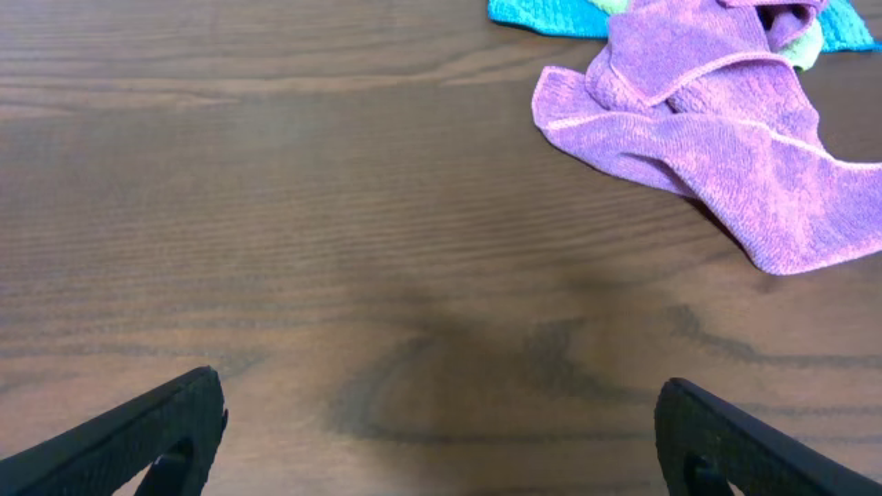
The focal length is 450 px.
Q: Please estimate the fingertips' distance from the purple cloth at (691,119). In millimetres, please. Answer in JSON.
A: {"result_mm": 223}
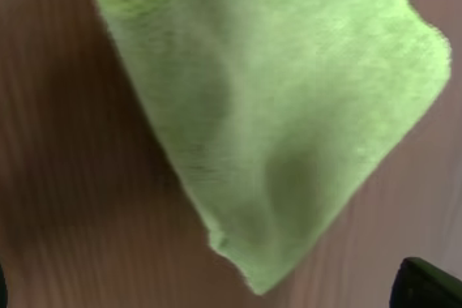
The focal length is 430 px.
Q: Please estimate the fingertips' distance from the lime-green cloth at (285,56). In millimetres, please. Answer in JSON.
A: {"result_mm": 105}
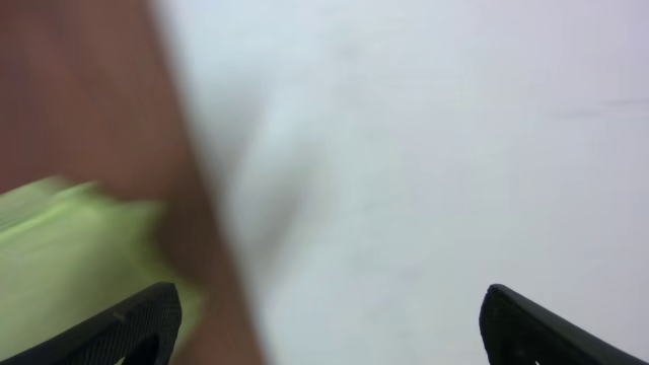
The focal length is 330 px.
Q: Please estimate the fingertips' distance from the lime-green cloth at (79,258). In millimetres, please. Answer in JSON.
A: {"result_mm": 213}
